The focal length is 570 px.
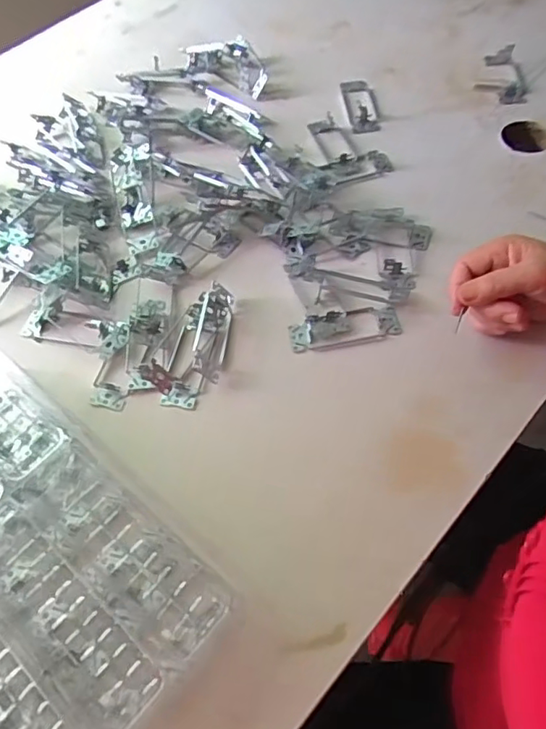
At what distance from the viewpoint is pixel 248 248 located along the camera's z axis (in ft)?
1.99

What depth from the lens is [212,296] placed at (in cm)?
55.1

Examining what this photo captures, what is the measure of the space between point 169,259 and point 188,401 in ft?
0.52

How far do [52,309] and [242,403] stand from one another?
0.704 ft

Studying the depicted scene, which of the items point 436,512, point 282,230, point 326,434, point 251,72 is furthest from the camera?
point 251,72

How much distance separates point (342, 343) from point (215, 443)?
0.15 meters

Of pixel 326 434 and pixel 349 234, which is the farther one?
pixel 349 234

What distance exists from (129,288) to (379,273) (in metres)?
0.26

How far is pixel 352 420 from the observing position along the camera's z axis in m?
0.51

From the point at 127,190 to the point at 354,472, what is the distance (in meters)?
0.40

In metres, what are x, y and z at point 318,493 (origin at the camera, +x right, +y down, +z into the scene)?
(0.039, 0.109, 0.483)

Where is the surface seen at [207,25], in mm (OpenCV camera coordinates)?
(-108, -558, 935)

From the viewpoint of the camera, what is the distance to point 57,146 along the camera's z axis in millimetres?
695

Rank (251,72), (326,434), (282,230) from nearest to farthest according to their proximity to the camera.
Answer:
(326,434) < (282,230) < (251,72)

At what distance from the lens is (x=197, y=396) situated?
52.3 cm

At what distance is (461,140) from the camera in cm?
66.7

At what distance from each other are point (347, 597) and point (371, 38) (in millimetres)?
706

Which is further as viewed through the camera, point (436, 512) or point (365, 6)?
point (365, 6)

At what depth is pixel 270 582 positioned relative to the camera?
1.429ft

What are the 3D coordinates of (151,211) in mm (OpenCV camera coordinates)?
(-135, -169, 630)

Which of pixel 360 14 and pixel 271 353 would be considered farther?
pixel 360 14

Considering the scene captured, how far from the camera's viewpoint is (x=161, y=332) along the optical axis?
54.7 centimetres

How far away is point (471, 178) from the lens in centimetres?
63.4
